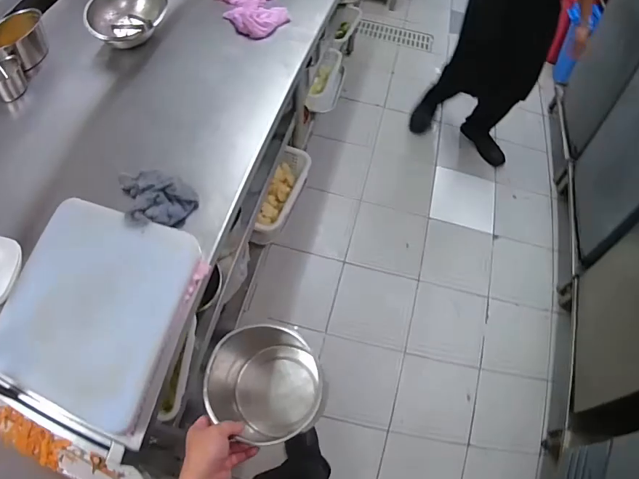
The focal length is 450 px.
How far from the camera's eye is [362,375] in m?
1.660

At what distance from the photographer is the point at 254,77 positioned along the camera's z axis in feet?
3.667

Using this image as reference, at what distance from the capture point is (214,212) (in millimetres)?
889

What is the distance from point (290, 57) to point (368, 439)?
1292 mm

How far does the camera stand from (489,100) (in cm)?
196.5

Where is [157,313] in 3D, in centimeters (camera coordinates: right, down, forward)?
(-28.7, 13.3, 74.8)

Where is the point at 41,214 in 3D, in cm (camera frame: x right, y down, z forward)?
(-63.2, -5.2, 87.2)

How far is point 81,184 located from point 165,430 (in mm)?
595

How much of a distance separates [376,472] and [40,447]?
1.130 m

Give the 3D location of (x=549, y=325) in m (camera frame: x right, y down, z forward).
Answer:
(1.023, 0.391, 1.789)

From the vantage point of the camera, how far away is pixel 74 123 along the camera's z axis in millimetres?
1028

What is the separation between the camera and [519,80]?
1.813 meters

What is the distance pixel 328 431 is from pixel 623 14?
85.22 inches

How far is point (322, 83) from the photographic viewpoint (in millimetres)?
1958

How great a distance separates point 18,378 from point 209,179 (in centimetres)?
57.5

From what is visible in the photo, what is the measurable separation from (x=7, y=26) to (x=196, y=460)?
1.434 meters

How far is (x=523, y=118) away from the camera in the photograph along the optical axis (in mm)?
2386

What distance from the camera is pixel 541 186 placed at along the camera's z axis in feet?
6.981
